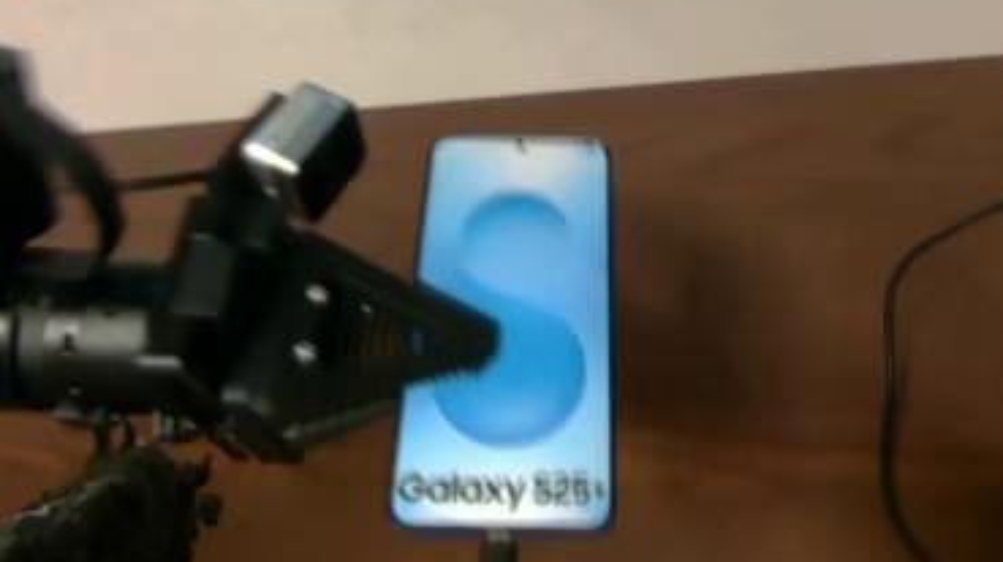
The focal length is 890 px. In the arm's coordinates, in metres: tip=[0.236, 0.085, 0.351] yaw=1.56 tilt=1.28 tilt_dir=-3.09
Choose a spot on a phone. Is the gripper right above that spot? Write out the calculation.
Phone: at (504, 465)
Going straight down, the gripper lands: below the picture
Error right in the picture ≈ -0.066 m
Error up in the picture ≈ 0.109 m
Picture right, in the arm's axes = (cos(yaw), sin(yaw)) = (cos(1.56), sin(1.56)) = (0.011, 1.000)
Picture up, in the arm's axes = (-sin(yaw), cos(yaw)) = (-1.000, 0.011)
Move = error right · picture right + error up · picture up = -0.066 · (0.011, 1.000) + 0.109 · (-1.000, 0.011) = (-0.110, -0.065) m
New position = tip + move = (0.236, 0.085) + (-0.110, -0.065) = (0.126, 0.020) m
Distance to move = √((-0.110)² + (-0.065)²) = 0.128 m
Lined up (within 0.02 m)? 0.128 ≥ 0.02, so no
